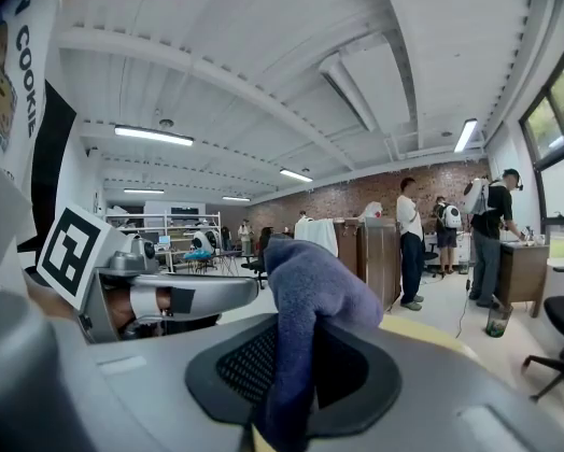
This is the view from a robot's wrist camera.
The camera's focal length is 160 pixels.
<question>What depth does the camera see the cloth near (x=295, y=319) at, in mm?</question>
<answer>approx. 79 millimetres</answer>
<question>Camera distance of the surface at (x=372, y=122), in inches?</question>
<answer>approx. 80.2 inches</answer>
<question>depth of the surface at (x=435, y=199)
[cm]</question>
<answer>approx. 268.5 centimetres</answer>
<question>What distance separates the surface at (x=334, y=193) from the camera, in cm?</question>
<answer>approx. 468.2 centimetres</answer>
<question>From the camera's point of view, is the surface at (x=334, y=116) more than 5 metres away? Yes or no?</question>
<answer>no</answer>
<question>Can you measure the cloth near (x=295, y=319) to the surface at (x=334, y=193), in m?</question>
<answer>approx. 4.972 metres</answer>
